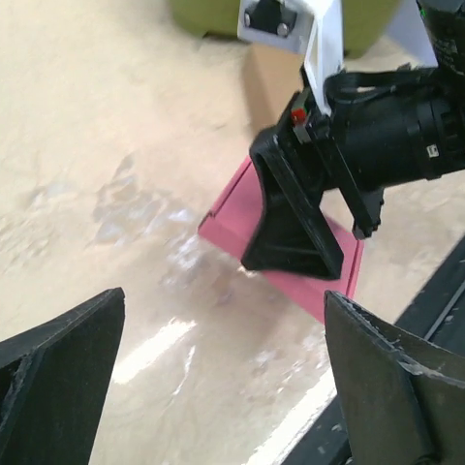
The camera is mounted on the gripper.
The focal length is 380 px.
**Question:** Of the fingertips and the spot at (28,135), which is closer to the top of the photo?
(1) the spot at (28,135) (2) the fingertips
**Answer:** 1

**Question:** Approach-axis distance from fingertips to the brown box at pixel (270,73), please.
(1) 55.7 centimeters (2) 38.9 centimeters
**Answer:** 2

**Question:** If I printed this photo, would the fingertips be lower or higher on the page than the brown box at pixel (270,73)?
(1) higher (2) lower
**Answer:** 2

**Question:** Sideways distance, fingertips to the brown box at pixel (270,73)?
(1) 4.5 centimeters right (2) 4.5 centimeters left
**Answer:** 1

